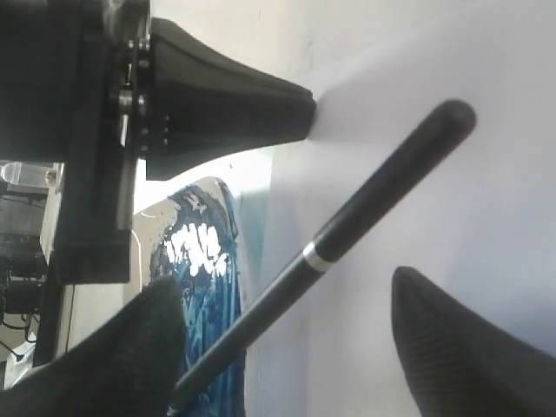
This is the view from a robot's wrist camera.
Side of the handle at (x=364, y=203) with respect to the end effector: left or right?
Confirmed: right.

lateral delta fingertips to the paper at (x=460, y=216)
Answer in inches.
2.1 inches right or so.

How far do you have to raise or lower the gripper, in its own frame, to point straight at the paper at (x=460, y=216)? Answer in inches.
The gripper should go 0.8 inches up.

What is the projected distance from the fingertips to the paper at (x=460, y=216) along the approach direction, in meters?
Around 0.016 meters to go.

